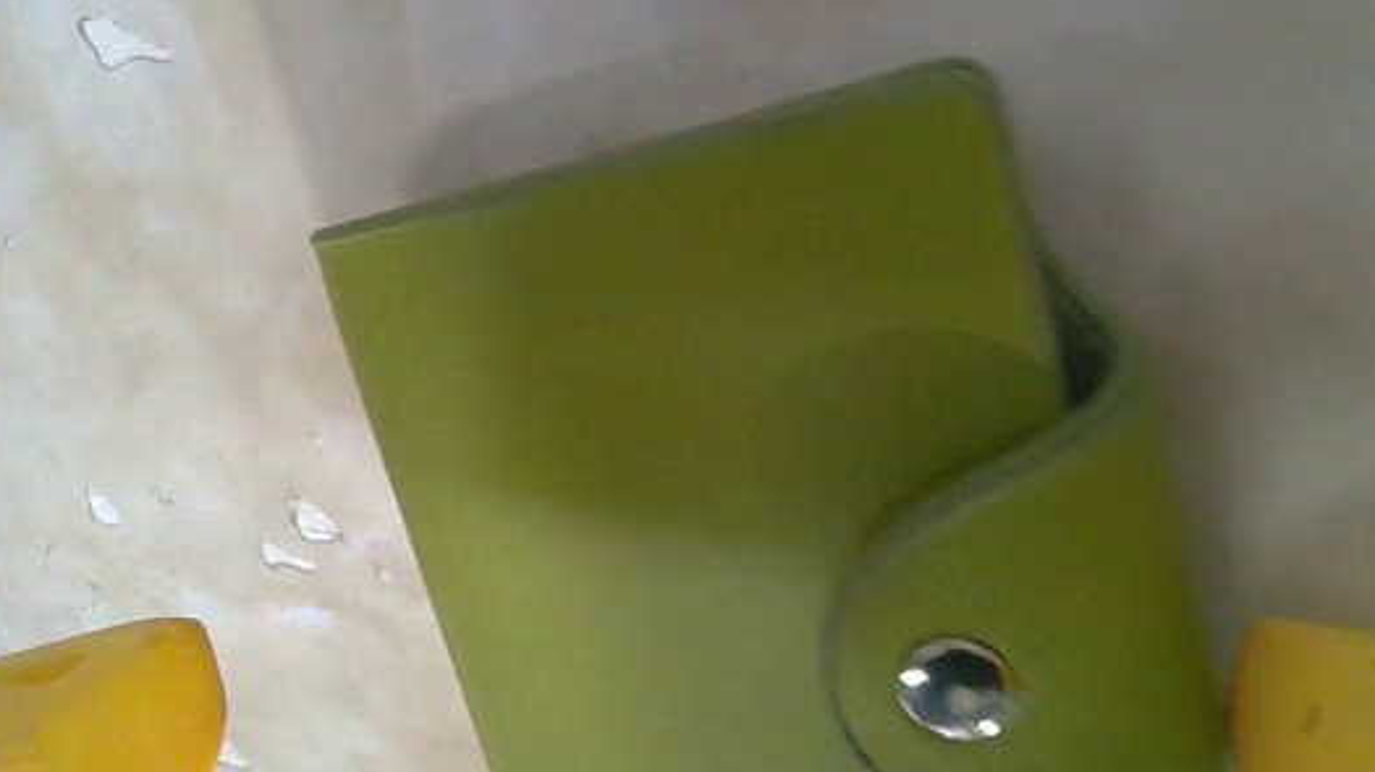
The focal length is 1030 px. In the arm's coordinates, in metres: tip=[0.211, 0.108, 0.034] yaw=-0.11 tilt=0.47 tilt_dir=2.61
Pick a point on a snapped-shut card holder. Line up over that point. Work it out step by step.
Snapped-shut card holder: pixel (642, 430)
Spot straight below the gripper: (753, 637)
Gap right in the image ~ -0.010 m
Gap up in the image ~ 0.020 m
Image right, in the arm's axes = (cos(yaw), sin(yaw)) = (cos(-0.11), sin(-0.11)) = (0.994, -0.110)
Image up, in the arm's axes = (-sin(yaw), cos(yaw)) = (0.110, 0.994)
Move = gap right * image right + gap up * image up = -0.010 * (0.994, -0.110) + 0.020 * (0.110, 0.994) = (-0.008, 0.021) m
Target = tip + move = (0.211, 0.108) + (-0.008, 0.021) = (0.203, 0.129) m
Length of the move = sqrt((-0.008)**2 + 0.021**2) = 0.022 m
Lined up before moving (within 0.02 m)? 0.022 >= 0.02, so no
